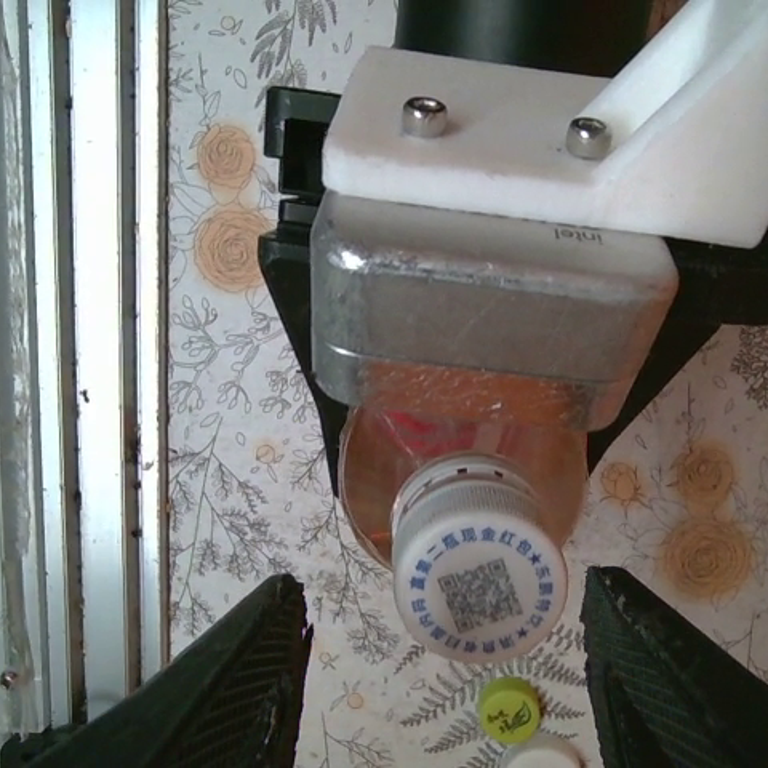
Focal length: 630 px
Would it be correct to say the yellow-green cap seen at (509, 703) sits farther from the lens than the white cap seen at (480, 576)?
Yes
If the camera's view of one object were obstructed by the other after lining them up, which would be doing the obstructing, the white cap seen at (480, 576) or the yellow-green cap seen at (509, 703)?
The white cap
